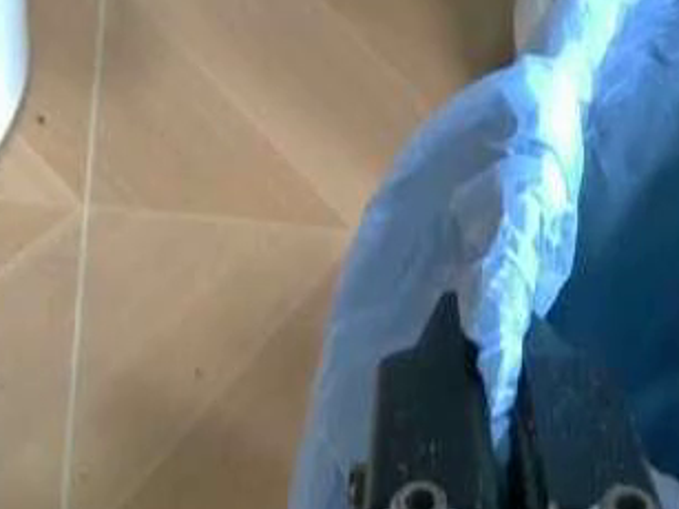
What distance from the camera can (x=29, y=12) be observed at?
1.980 ft

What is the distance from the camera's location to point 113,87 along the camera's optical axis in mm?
589

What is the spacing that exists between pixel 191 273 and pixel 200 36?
0.608ft

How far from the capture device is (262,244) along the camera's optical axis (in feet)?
1.83

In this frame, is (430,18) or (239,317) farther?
(430,18)

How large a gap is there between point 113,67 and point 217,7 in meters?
0.11

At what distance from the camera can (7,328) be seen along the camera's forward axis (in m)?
0.48

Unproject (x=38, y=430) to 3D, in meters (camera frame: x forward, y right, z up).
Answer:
(0.451, -0.180, -0.081)

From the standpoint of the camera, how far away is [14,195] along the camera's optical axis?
0.52 metres

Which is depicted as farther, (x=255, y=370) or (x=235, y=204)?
(x=235, y=204)

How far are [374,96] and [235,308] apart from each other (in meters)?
0.22

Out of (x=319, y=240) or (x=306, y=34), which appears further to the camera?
(x=306, y=34)

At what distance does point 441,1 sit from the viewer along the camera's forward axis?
2.489ft

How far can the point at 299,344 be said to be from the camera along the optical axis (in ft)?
1.72

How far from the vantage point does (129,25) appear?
626mm

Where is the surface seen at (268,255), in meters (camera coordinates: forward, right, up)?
(0.554, -0.051, -0.002)

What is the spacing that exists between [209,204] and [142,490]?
0.586 ft
